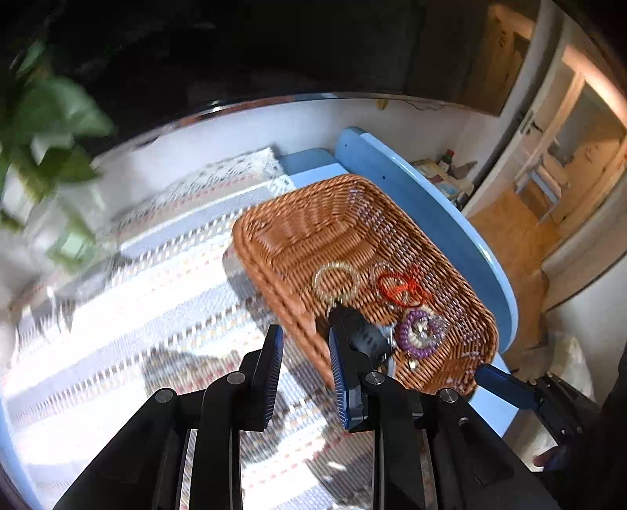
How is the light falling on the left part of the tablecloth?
Very bright, nearly washed out

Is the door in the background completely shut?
No, it's open.

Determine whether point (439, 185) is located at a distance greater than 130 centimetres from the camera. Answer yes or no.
no

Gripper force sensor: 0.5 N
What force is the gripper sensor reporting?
0.5 N

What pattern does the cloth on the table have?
The cloth has woven stripes in pale and greyish tones.

